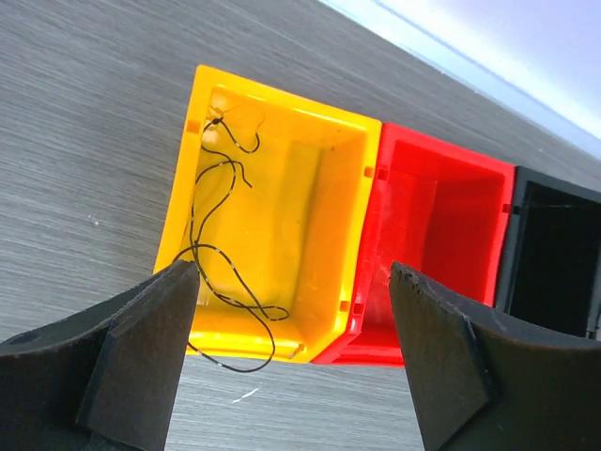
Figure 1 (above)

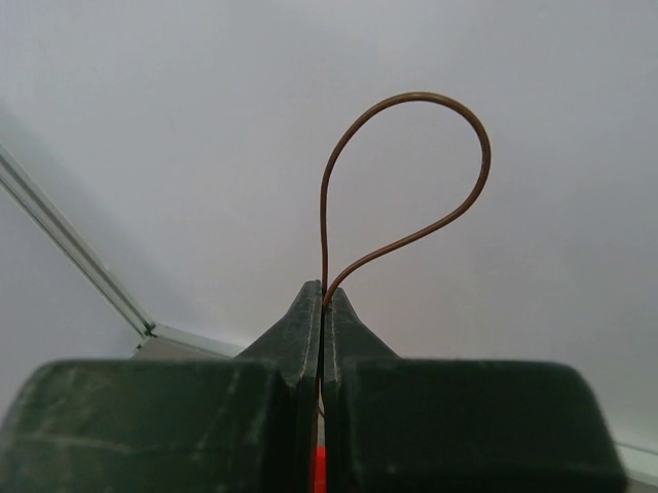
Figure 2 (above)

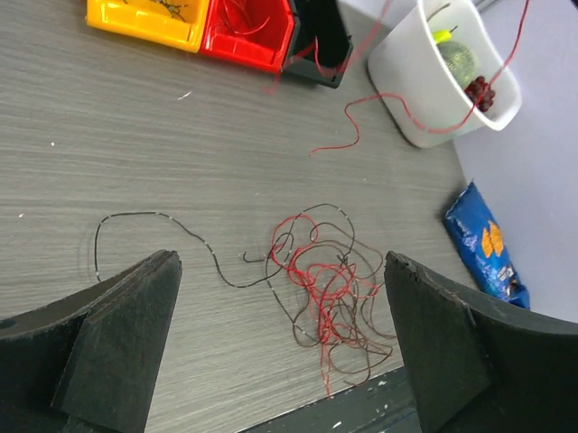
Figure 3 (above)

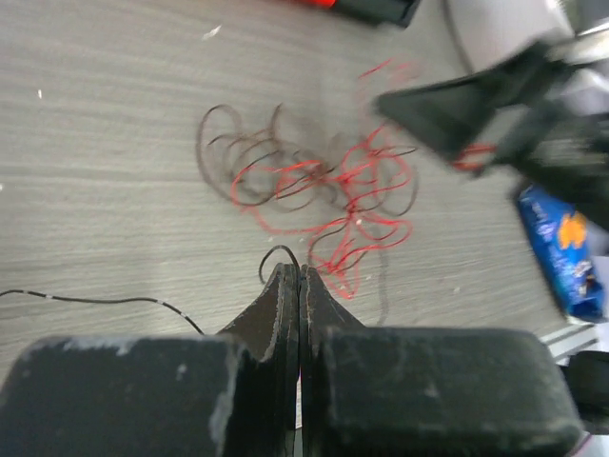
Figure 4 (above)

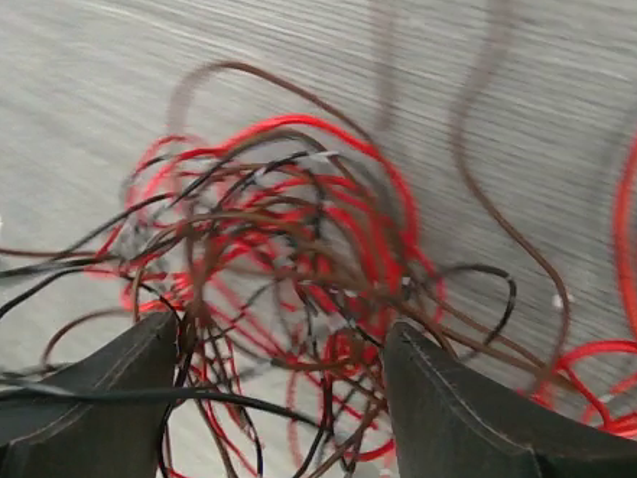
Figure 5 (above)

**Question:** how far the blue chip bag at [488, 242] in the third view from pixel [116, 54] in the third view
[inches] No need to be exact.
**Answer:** about 28 inches

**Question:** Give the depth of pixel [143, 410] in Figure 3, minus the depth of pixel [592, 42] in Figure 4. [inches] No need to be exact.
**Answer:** -4 inches

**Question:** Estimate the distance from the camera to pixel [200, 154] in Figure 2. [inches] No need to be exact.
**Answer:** about 16 inches

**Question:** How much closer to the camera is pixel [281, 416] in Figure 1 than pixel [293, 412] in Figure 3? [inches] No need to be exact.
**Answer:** 3 inches

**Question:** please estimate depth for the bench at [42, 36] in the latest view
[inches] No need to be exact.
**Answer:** about 11 inches

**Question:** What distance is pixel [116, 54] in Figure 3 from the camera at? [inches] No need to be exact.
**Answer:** about 15 inches

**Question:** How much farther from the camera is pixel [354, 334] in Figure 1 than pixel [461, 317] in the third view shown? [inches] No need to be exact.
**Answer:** 6 inches

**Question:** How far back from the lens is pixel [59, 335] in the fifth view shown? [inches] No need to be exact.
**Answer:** about 11 inches

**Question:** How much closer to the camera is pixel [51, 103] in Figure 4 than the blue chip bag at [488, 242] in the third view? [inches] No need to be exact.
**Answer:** 17 inches

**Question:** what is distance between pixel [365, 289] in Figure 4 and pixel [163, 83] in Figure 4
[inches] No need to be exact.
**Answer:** about 11 inches

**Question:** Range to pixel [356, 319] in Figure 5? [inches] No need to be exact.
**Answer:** about 7 inches

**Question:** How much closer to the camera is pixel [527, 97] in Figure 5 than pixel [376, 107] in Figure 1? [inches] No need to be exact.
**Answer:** 6 inches

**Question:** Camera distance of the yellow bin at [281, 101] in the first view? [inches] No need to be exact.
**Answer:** about 9 inches

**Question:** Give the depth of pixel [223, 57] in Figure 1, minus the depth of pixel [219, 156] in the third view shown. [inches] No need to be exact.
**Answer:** -6 inches

